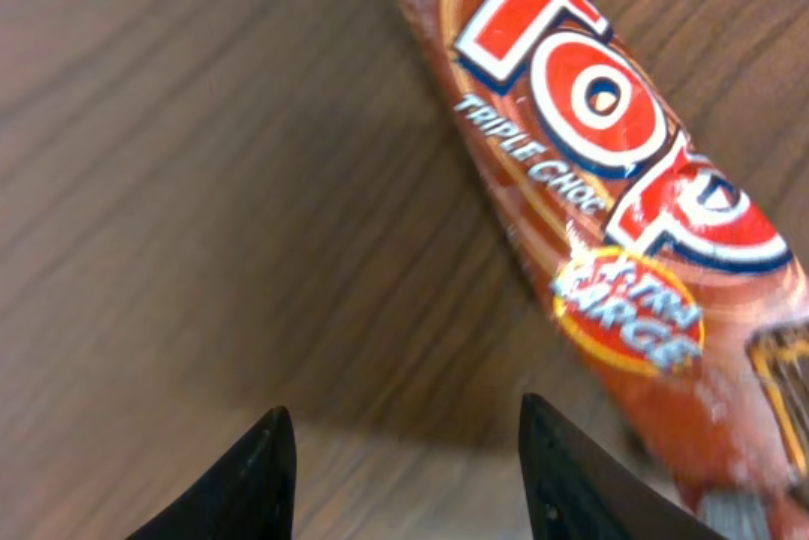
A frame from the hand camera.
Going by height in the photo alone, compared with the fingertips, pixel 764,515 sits lower.
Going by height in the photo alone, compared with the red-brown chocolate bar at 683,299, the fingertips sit lower.
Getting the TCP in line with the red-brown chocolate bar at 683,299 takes 2.2 inches right and 1.0 inches up.
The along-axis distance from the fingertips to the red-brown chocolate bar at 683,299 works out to 0.5 inches.
